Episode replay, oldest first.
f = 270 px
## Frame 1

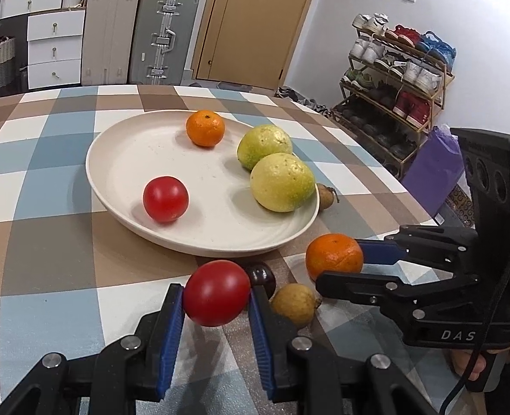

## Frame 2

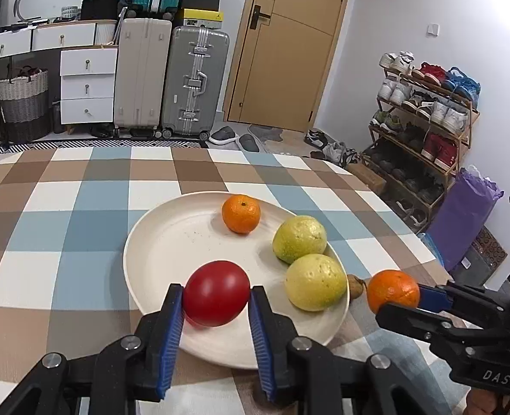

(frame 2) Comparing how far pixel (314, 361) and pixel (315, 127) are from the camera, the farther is pixel (315, 127).
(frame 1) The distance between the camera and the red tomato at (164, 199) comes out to 159 millimetres.
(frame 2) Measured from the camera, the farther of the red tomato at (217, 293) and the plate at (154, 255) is the plate.
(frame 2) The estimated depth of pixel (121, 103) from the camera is 1603 millimetres.
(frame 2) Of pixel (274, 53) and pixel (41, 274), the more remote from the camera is pixel (274, 53).
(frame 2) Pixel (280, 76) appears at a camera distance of 2685 millimetres.
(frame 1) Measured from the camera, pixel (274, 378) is 64 millimetres away.
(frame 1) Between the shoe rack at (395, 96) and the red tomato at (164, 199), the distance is 1630 millimetres.
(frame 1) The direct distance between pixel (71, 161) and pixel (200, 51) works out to 2699 millimetres.
